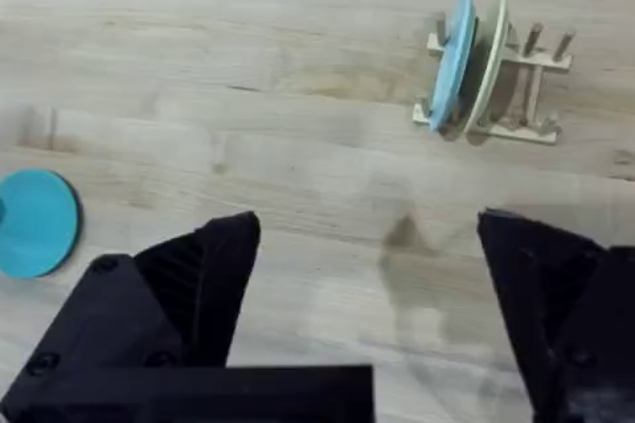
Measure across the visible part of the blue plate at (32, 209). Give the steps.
Real span ≈ 11.5 cm
Edges: (31, 169), (31, 276)
Span in pixels = 276 - 169 = 107 px
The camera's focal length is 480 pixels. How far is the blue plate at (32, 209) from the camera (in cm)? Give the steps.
Distance = focal length · real span / span in pixels = 480 · 11.5 / 107 = 51.6 cm
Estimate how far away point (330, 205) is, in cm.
46.4
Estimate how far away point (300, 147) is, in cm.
47.5
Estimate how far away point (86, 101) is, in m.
0.522
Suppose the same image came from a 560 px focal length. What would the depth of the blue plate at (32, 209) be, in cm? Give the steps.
Distance = focal length · real span / span in pixels = 560 · 11.5 / 107 = 60.2 cm
